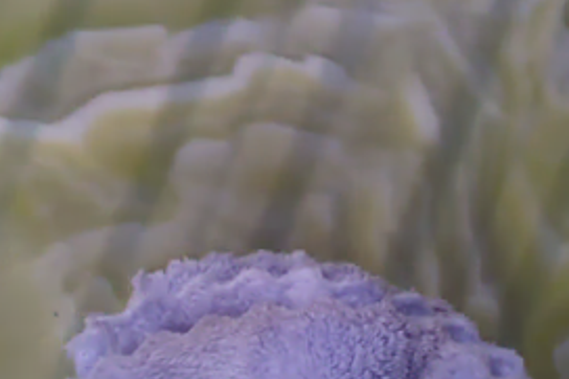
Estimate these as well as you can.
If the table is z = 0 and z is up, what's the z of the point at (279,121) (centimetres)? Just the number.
0.0
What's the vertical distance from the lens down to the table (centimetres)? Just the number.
28.8
